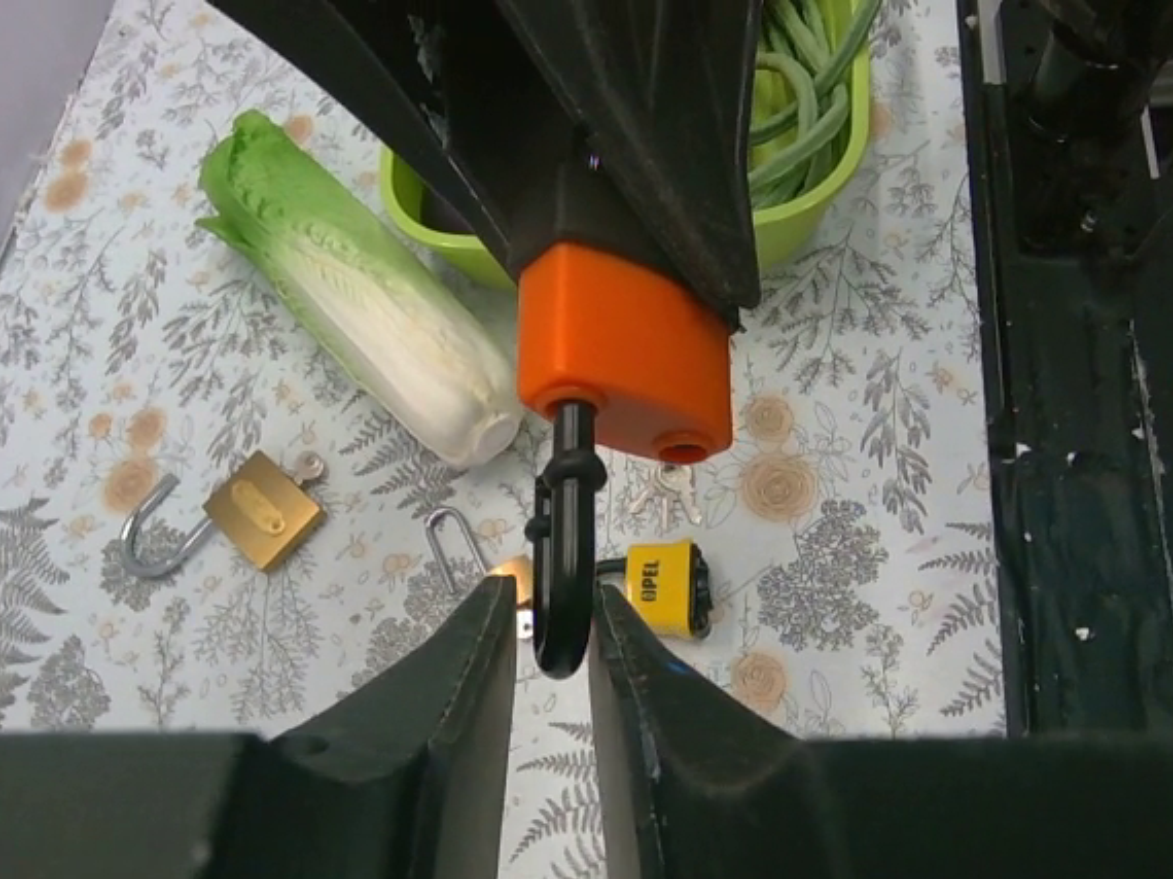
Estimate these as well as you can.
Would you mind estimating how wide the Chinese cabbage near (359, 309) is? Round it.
~8 cm
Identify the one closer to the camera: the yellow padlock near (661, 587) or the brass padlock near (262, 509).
the yellow padlock
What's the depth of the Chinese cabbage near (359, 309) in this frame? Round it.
~45 cm
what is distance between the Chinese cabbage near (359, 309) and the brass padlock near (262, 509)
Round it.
~13 cm
